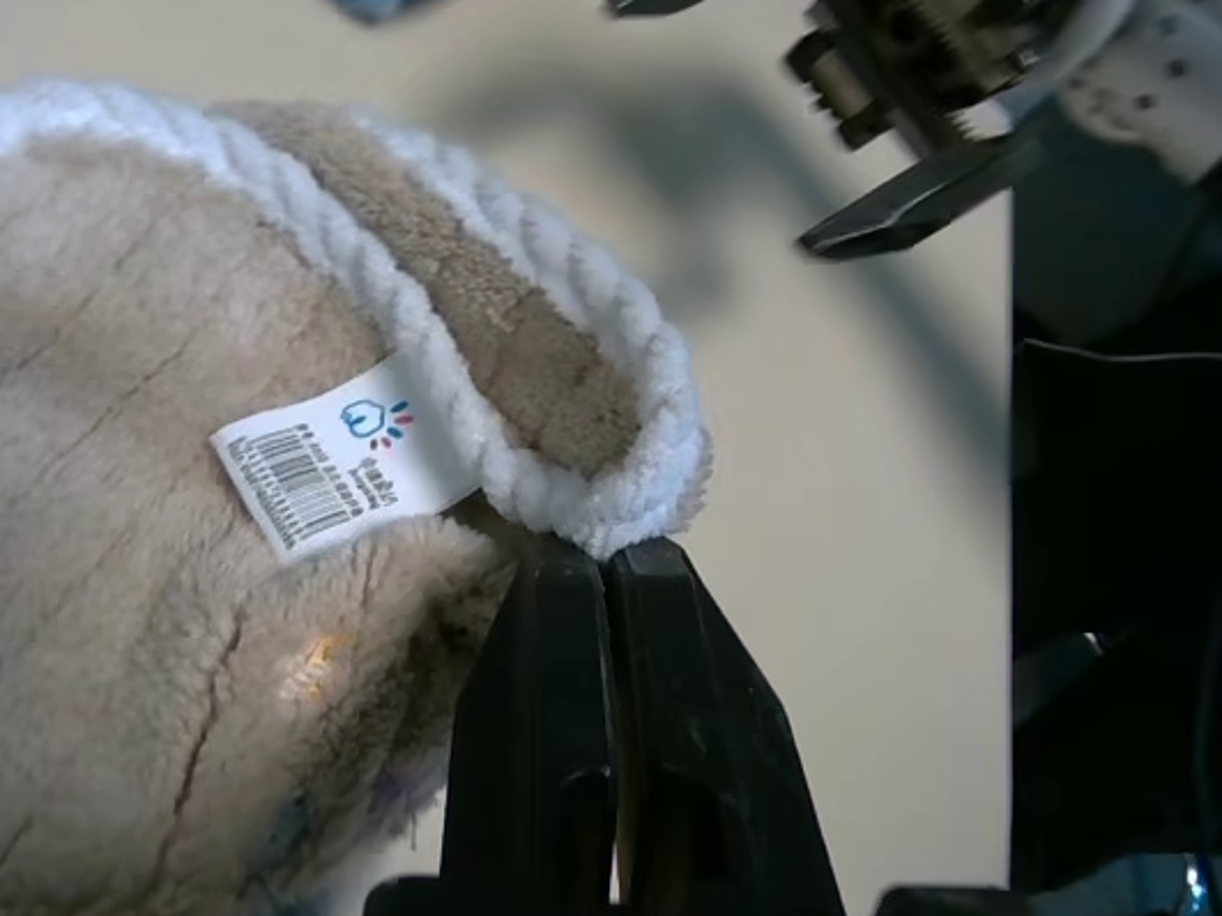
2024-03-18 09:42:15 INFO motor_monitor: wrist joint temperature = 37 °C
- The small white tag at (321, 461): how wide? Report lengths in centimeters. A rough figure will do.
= 3
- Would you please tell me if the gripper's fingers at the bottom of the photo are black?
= Yes, they are black.
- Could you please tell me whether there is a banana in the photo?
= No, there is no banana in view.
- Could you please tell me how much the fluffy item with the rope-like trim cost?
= I'm sorry, but the photo doesn't let me tell what it cost.
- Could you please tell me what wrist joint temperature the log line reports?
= 37 °C
